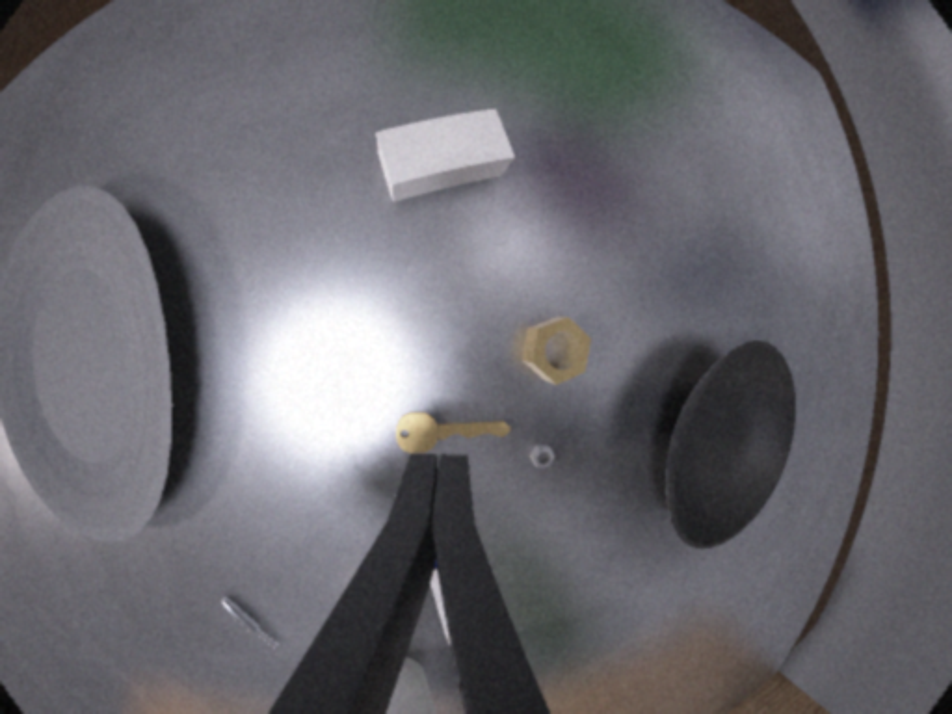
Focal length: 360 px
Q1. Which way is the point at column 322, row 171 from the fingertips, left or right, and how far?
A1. left by 5.6 centimetres

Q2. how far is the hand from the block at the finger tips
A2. 12.2 centimetres

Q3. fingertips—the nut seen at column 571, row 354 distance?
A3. 8.3 centimetres

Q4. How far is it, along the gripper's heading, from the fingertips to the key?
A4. 4.0 centimetres

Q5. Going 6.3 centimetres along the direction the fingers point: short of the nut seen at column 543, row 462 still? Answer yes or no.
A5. no

